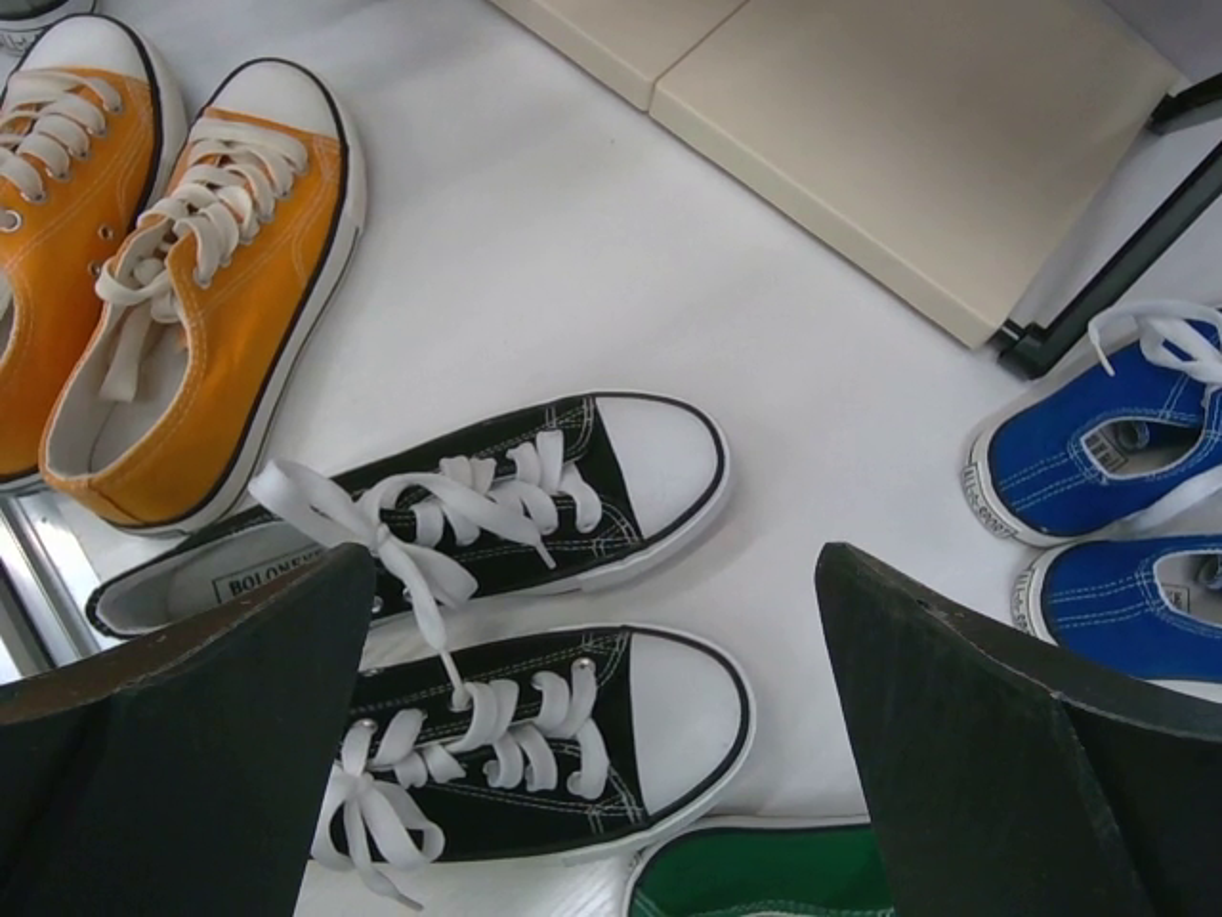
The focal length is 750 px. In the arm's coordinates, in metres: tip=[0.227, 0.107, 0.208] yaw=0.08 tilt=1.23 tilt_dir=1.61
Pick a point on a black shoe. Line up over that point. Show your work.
Black shoe: at (583, 488)
Spot straight below the gripper: (548, 654)
Error right in the image ≈ 0.011 m
Error up in the image ≈ 0.064 m
Image right, in the arm's axes = (cos(yaw), sin(yaw)) = (cos(0.08), sin(0.08)) = (0.997, 0.080)
Image up, in the arm's axes = (-sin(yaw), cos(yaw)) = (-0.080, 0.997)
Move = error right × image right + error up × image up = 0.011 × (0.997, 0.080) + 0.064 × (-0.080, 0.997) = (0.006, 0.065) m
Goal = tip + move = (0.227, 0.107) + (0.006, 0.065) = (0.233, 0.172) m
Length of the move = √(0.006² + 0.065²) = 0.065 m
Lined up before moving (within 0.02 m)? 0.065 ≥ 0.02, so no
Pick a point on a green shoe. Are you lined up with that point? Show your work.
Green shoe: at (736, 868)
Spot straight below the gripper: (548, 654)
Error right in the image ≈ 0.072 m
Error up in the image ≈ -0.077 m
Image right, in the arm's axes = (cos(yaw), sin(yaw)) = (cos(0.08), sin(0.08)) = (0.997, 0.080)
Image up, in the arm's axes = (-sin(yaw), cos(yaw)) = (-0.080, 0.997)
Move = error right × image right + error up × image up = 0.072 × (0.997, 0.080) + (-0.077) × (-0.080, 0.997) = (0.078, -0.071) m
Goal = tip + move = (0.227, 0.107) + (0.078, -0.071) = (0.305, 0.036) m
Length of the move = √(0.078² + (-0.071)²) = 0.105 m
Lined up (within 0.02 m)? 0.105 ≥ 0.02, so no
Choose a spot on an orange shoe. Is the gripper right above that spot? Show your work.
Orange shoe: at (218, 287)
Spot straight below the gripper: (548, 654)
Error right in the image ≈ -0.145 m
Error up in the image ≈ 0.145 m
Image right, in the arm's axes = (cos(yaw), sin(yaw)) = (cos(0.08), sin(0.08)) = (0.997, 0.080)
Image up, in the arm's axes = (-sin(yaw), cos(yaw)) = (-0.080, 0.997)
Move = error right × image right + error up × image up = -0.145 × (0.997, 0.080) + 0.145 × (-0.080, 0.997) = (-0.156, 0.133) m
Goal = tip + move = (0.227, 0.107) + (-0.156, 0.133) = (0.071, 0.240) m
Length of the move = √((-0.156)² + 0.133²) = 0.205 m
Lined up (within 0.02 m)? 0.205 ≥ 0.02, so no
